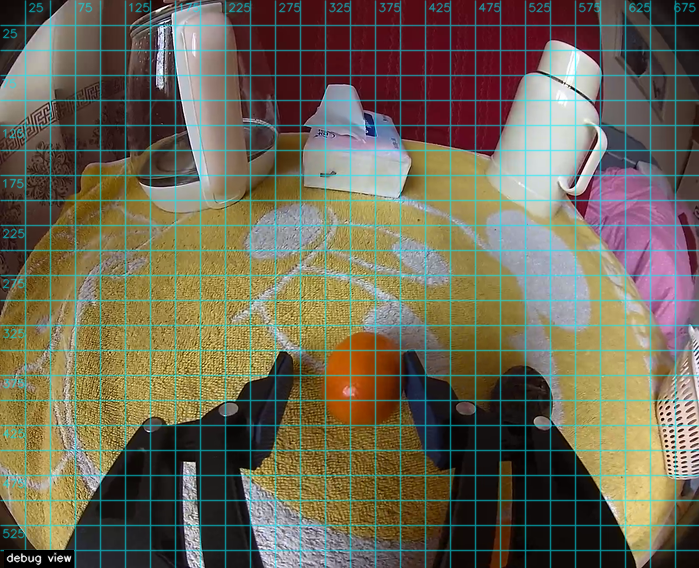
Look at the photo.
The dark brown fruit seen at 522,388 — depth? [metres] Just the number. 0.11
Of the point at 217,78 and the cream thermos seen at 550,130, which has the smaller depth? point at 217,78
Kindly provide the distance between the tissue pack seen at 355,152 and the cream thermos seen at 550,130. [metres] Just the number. 0.24
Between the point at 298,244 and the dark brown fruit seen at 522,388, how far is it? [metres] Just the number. 0.16
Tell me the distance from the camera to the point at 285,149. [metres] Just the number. 0.27
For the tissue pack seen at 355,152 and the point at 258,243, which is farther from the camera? tissue pack seen at 355,152
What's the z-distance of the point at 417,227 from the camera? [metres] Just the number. 0.21
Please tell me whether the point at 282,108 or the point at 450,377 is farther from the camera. point at 282,108
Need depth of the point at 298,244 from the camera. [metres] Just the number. 0.18
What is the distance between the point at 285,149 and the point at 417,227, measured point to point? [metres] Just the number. 0.18
